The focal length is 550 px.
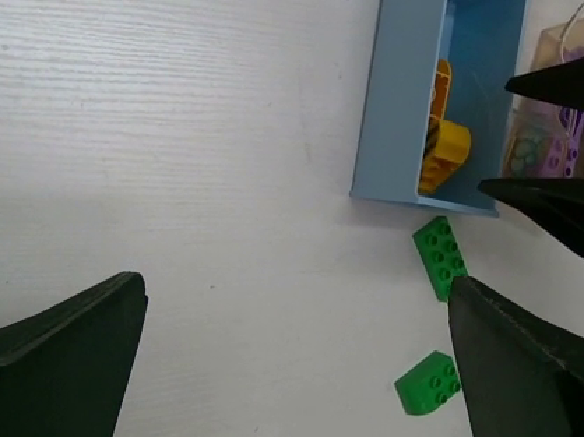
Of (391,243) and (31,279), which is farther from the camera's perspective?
(391,243)

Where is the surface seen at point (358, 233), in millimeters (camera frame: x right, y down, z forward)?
(49, 11, 404)

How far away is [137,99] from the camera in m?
0.32

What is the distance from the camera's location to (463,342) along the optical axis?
0.13m

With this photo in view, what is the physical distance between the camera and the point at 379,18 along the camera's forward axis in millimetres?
399

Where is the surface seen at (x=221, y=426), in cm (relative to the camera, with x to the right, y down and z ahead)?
(-4.6, 13.8, 36.3)

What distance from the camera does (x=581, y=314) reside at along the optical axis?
542mm

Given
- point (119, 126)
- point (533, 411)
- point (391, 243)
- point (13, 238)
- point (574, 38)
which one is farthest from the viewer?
point (574, 38)

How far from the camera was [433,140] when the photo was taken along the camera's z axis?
0.35 metres

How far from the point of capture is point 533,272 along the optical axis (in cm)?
50.1

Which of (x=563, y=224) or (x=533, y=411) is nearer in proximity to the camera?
(x=533, y=411)

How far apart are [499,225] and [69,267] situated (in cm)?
34.8

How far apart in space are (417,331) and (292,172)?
17.0 cm

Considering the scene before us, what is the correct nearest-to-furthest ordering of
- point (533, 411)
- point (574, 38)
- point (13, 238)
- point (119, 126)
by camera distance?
point (533, 411), point (13, 238), point (119, 126), point (574, 38)

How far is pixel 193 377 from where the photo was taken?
35.1 centimetres

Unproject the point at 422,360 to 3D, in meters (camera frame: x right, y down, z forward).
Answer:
(0.107, 0.116, 0.442)

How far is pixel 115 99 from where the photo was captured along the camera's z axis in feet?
1.04

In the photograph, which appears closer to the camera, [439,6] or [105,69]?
[105,69]

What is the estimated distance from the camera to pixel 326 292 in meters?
0.39

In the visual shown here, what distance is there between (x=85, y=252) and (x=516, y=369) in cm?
26.9

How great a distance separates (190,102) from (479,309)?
0.26m

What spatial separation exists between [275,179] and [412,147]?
92 millimetres

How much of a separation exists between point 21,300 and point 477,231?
13.64 inches
